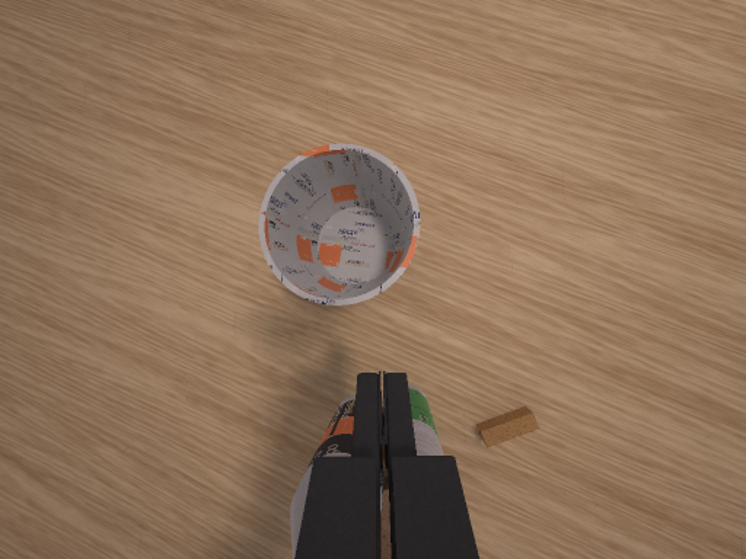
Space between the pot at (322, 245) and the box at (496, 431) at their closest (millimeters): 180 millimetres
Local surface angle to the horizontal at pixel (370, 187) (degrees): 80 deg
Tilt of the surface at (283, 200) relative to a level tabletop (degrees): 88 deg
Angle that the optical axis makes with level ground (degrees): 84 deg
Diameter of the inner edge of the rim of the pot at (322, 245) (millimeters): 121 millimetres
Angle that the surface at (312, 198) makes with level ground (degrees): 80 deg
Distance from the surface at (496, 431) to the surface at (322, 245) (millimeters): 273 millimetres
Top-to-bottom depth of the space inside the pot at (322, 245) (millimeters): 99 millimetres
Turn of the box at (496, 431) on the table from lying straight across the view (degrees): 22 deg
